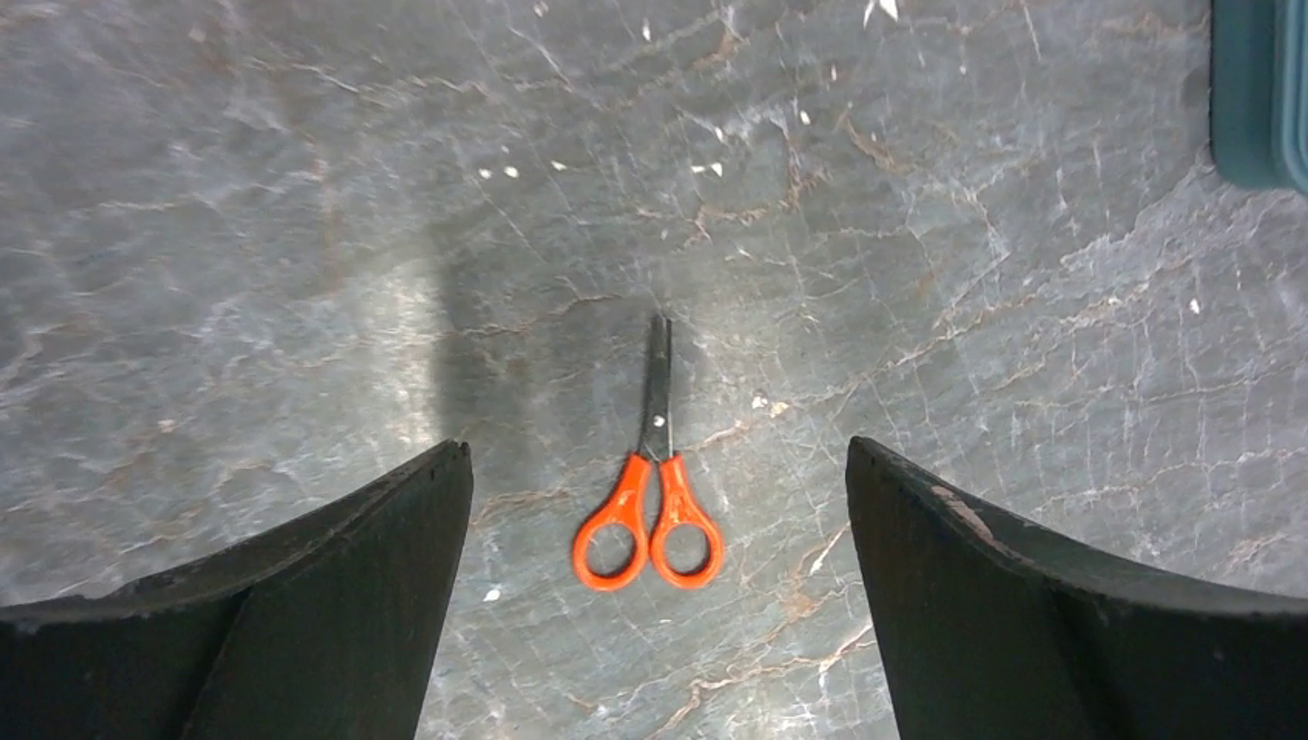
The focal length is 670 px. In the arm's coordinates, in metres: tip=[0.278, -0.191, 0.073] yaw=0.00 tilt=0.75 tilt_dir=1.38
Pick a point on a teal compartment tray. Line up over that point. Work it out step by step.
Teal compartment tray: at (1277, 127)
Spot straight below the gripper: (622, 401)
Offset right in the image ≈ 0.201 m
Offset up in the image ≈ 0.083 m
Image right, in the arm's axes = (cos(yaw), sin(yaw)) = (cos(0.00), sin(0.00)) = (1.000, 0.000)
Image up, in the arm's axes = (-sin(yaw), cos(yaw)) = (0.000, 1.000)
Move = offset right · image right + offset up · image up = 0.201 · (1.000, 0.000) + 0.083 · (0.000, 1.000) = (0.201, 0.083) m
New position = tip + move = (0.278, -0.191) + (0.201, 0.083) = (0.479, -0.108) m
Length of the move = √(0.201² + 0.083²) = 0.217 m
Already lined up (within 0.02 m)? 0.217 ≥ 0.02, so no
